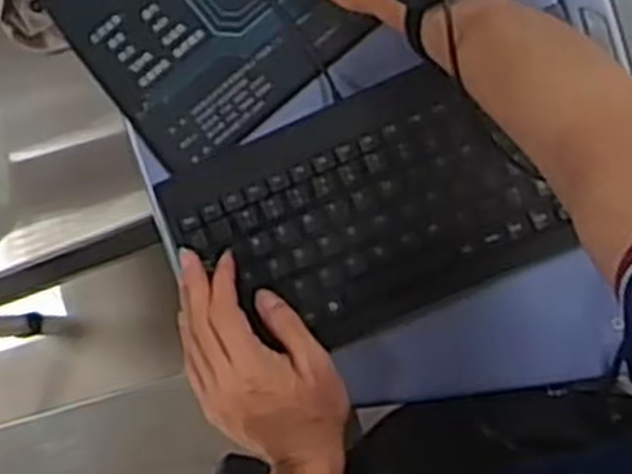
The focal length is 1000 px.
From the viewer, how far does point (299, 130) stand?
26.04 inches

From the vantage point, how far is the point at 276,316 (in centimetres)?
64.0

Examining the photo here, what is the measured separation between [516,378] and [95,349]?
1153 millimetres

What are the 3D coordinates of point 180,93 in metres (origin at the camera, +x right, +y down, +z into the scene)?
(-0.096, -0.102, 0.703)

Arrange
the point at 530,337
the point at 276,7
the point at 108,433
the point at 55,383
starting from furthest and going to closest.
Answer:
the point at 55,383
the point at 108,433
the point at 276,7
the point at 530,337

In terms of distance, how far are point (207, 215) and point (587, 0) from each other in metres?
0.293

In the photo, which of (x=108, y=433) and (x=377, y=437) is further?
(x=108, y=433)

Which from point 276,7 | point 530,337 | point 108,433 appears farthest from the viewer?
point 108,433

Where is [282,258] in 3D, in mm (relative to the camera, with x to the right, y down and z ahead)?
(-22, 14, 663)

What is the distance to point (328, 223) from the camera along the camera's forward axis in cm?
66.0

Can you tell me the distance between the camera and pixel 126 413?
987 millimetres

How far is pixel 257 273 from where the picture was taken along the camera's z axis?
0.668m

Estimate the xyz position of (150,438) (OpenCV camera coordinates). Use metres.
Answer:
(-0.163, 0.199, 0.983)

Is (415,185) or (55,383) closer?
(415,185)

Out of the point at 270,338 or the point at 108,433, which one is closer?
the point at 270,338

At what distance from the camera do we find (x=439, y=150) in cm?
65.2

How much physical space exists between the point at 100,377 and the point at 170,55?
3.484ft

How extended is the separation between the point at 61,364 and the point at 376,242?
1.137 meters

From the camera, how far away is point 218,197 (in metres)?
0.670

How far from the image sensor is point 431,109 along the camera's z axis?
0.652 metres

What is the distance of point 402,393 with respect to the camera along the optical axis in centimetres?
67.4

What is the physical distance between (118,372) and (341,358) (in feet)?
3.386

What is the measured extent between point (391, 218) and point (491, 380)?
0.398 ft
